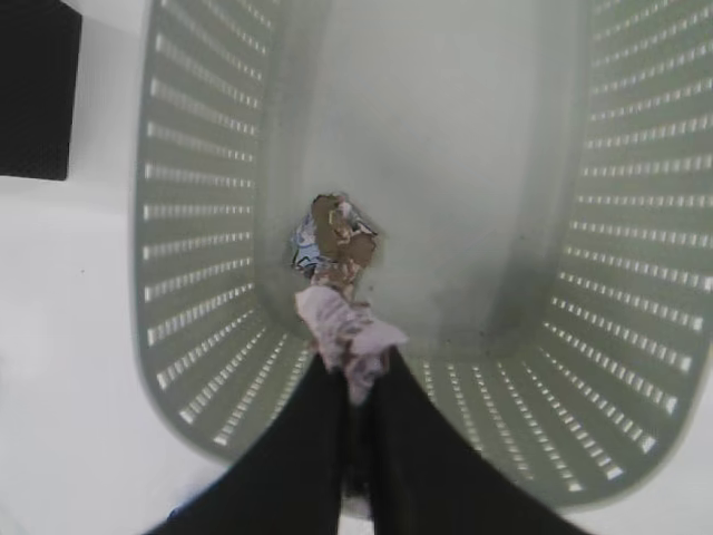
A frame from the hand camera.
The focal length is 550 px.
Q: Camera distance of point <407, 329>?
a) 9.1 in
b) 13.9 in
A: a) 9.1 in
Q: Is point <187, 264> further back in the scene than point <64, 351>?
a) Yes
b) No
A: b) No
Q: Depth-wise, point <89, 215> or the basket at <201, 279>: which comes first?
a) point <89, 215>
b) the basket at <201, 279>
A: b) the basket at <201, 279>
